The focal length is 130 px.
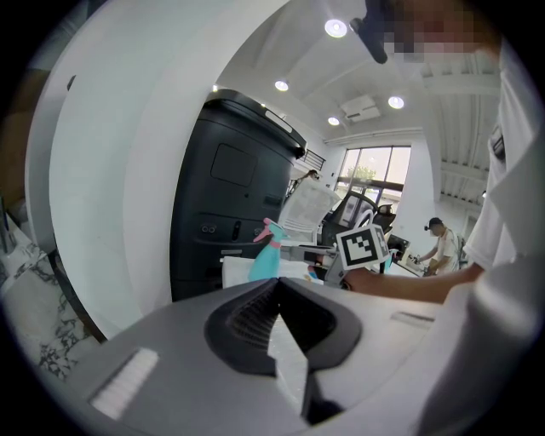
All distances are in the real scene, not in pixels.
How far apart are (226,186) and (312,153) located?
6727 mm

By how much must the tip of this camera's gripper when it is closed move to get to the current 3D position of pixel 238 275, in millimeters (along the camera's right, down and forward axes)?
(-117, 121, 237)

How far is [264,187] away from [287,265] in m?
0.335

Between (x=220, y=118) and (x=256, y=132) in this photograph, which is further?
(x=256, y=132)

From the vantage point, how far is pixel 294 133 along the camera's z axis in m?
0.460

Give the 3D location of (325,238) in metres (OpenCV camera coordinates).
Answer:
(0.453, 0.205, 1.094)

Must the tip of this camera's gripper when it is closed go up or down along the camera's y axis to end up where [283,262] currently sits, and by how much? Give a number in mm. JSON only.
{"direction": "down", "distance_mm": 133}

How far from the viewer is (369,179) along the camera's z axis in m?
4.620

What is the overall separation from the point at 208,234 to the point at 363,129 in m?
6.561

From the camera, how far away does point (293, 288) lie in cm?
8.8

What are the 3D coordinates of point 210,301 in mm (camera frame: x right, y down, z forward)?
(-39, 52, 64)

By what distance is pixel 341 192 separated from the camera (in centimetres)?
578.7

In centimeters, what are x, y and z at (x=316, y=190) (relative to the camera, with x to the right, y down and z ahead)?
(26.9, -16.8, 80.4)

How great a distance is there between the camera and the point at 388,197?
3.850 metres

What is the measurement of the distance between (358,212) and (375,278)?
1.045 m

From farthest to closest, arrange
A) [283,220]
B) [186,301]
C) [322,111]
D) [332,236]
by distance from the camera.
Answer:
[322,111]
[332,236]
[283,220]
[186,301]

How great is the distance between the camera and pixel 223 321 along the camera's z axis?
48mm

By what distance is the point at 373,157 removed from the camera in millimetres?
4493

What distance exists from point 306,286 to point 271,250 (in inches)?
10.38

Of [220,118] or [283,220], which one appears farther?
[283,220]

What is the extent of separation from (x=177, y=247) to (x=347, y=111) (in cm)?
646.6

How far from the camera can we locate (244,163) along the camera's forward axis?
1.482 feet

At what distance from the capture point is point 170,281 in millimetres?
395

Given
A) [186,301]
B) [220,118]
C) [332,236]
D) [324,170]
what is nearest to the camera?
[186,301]

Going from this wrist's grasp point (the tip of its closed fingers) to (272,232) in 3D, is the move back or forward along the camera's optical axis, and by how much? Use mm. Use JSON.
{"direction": "forward", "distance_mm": 229}

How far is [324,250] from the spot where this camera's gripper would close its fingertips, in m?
0.157

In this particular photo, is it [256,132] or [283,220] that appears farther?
[283,220]
